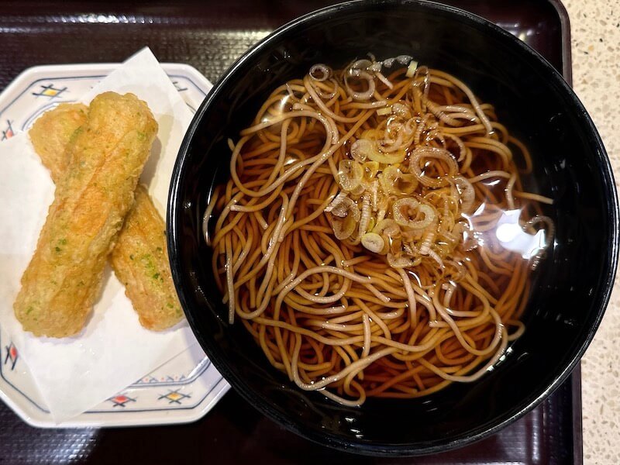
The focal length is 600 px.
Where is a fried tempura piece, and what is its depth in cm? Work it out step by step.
Position in the image: (85, 215)
Edges: (41, 334), (132, 94)
Size in the image = sqrt((132 - 41)**2 + (334 - 94)**2) = 257 px
Actual size ~ 11.0 cm
Distance from the camera = focal length * actual size / size in the image = 600 * 11.0 / 257 = 25.7 cm
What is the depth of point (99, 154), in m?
0.256
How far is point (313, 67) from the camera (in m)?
0.259
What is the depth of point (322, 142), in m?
0.262
